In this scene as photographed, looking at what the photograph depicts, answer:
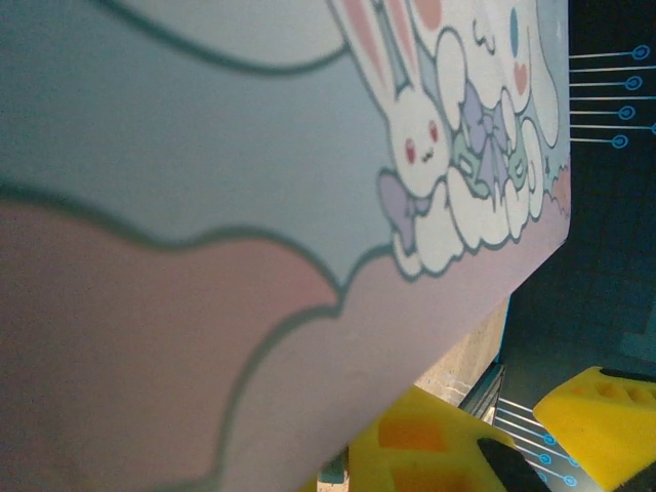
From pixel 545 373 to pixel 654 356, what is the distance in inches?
5.61

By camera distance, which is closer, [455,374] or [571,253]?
[455,374]

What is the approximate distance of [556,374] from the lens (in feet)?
2.02

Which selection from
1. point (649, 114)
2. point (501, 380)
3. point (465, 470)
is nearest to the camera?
point (465, 470)

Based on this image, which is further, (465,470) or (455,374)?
(455,374)

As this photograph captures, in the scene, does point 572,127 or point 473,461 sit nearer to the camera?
point 473,461

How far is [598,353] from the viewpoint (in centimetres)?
57.8

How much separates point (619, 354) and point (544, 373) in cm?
10.8

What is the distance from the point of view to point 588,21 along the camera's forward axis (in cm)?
53.4

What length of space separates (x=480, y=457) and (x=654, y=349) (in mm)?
649

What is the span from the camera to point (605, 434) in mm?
173

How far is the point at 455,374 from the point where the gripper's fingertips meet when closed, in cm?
37.7

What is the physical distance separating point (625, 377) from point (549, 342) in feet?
1.60

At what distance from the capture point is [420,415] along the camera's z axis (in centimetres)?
6.8

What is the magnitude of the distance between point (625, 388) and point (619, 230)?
0.46 meters

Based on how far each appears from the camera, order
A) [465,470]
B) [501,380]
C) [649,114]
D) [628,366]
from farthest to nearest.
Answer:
1. [501,380]
2. [628,366]
3. [649,114]
4. [465,470]

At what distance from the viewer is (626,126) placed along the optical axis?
0.52m

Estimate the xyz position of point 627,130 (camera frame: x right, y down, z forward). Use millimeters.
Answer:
(398, -152, 523)

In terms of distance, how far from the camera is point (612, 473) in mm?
178

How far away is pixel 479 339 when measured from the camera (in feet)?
1.59

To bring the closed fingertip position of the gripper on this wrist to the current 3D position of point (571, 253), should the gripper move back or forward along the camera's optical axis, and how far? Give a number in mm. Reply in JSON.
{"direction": "forward", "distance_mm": 489}

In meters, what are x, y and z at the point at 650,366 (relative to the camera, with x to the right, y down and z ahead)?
(0.443, 0.166, 0.542)

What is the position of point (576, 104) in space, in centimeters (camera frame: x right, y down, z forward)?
(34.8, -19.8, 55.3)

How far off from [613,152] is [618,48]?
13.3 cm

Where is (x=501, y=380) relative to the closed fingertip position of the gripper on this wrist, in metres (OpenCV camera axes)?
(0.289, 0.192, 0.569)

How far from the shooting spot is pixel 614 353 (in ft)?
1.85

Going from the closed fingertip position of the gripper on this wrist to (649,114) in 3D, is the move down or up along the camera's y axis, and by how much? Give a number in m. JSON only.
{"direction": "up", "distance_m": 0.203}
